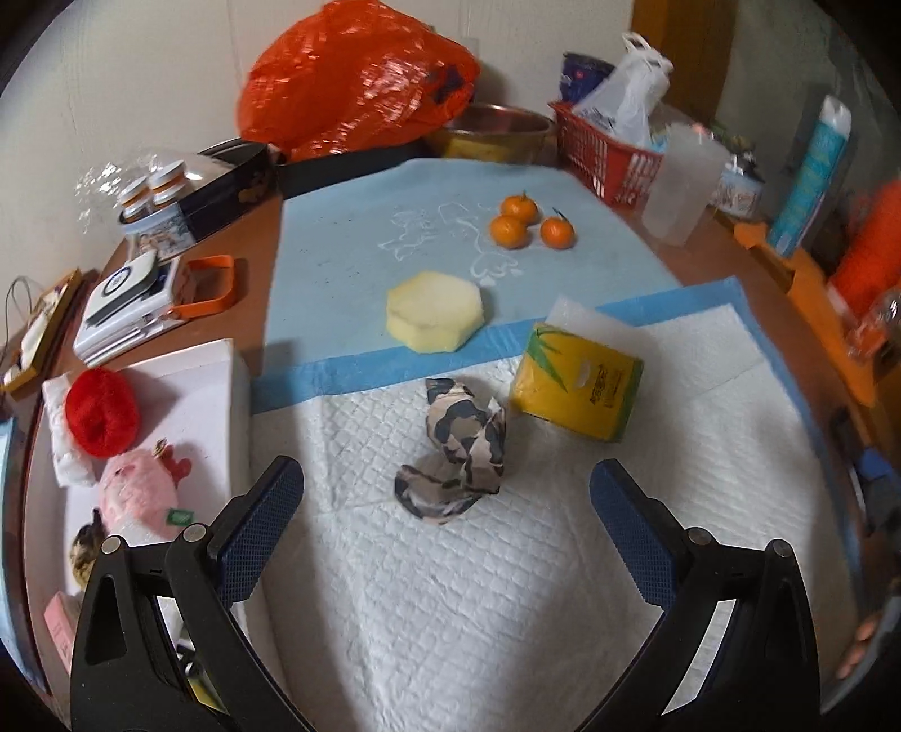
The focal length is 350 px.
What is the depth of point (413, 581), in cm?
15.5
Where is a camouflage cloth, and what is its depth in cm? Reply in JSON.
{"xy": [467, 433], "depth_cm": 17.0}
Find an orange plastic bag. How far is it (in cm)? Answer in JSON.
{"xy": [358, 75], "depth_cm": 28.5}
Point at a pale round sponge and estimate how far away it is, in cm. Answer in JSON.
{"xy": [433, 311], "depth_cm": 23.1}
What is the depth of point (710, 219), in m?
0.406
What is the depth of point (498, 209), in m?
0.357
